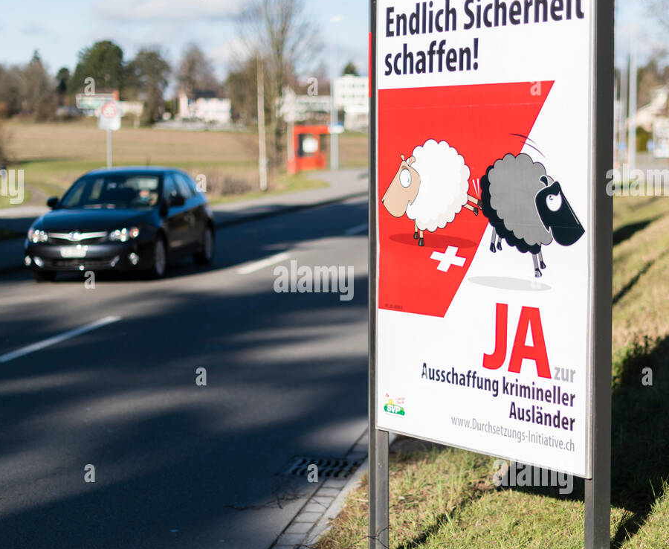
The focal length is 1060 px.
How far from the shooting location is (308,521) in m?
5.74

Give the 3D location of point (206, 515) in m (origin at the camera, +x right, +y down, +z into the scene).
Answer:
(-0.71, 1.32, 5.77)

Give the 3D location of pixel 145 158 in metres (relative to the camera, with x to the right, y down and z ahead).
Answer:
(-12.26, -7.53, 68.61)

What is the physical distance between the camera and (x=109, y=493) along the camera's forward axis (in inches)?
238

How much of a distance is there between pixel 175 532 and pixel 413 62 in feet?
8.79

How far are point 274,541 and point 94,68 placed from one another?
62.5m

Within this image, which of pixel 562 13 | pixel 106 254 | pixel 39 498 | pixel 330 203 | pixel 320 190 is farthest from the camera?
pixel 320 190

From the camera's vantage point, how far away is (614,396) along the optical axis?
725cm

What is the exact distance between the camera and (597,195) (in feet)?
13.5

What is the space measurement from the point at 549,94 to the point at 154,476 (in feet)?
11.5

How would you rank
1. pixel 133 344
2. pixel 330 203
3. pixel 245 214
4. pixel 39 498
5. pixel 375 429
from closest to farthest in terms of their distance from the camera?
pixel 375 429, pixel 39 498, pixel 133 344, pixel 245 214, pixel 330 203

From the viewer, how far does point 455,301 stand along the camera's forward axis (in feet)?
15.0

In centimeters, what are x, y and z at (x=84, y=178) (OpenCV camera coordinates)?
(-396, -151, 1675)

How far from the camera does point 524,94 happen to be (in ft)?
14.1

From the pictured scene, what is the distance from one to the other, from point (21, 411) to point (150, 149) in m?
72.2

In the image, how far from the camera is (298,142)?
197ft

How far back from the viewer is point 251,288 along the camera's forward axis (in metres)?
15.1

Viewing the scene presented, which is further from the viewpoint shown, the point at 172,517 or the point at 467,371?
the point at 172,517

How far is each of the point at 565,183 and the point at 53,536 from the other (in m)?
3.11

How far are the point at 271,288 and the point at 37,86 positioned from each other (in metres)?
56.7

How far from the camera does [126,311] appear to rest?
1287cm

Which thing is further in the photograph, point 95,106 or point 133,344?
point 95,106
